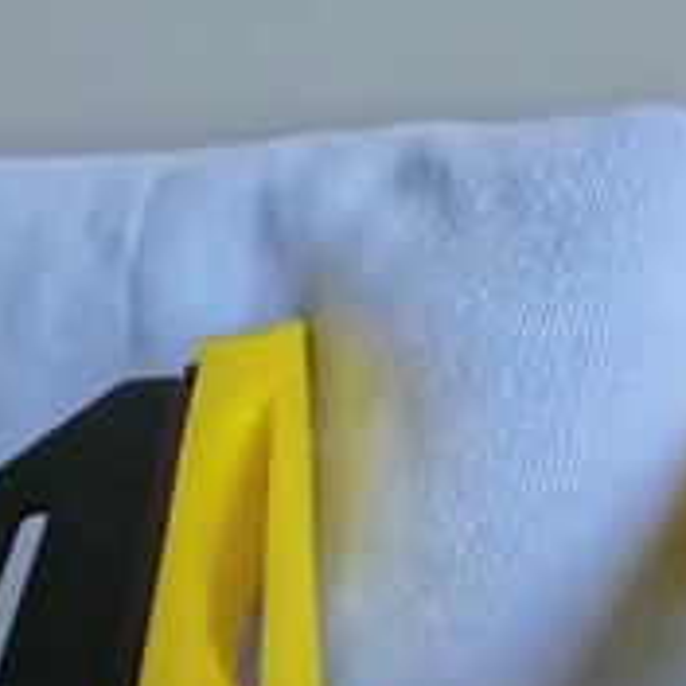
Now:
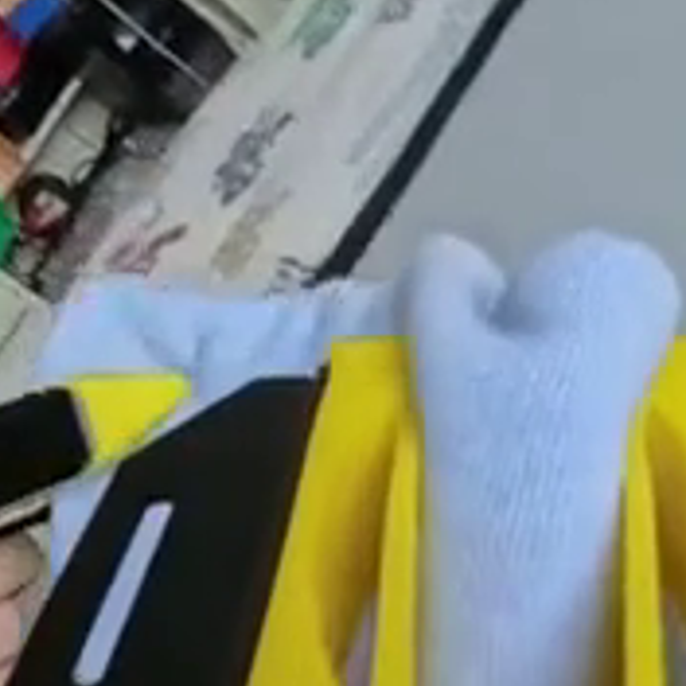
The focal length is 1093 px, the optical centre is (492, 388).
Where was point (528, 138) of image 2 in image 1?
out of view
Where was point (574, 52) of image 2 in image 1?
out of view
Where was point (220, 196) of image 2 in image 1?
out of view
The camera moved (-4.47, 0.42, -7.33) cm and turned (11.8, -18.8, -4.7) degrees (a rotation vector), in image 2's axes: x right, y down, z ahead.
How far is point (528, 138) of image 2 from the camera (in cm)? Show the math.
Match in image 1: out of view, so can't triangulate
Depth ~ 77.3 cm
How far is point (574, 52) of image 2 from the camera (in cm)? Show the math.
Match in image 1: out of view, so can't triangulate
Depth ~ 78.9 cm
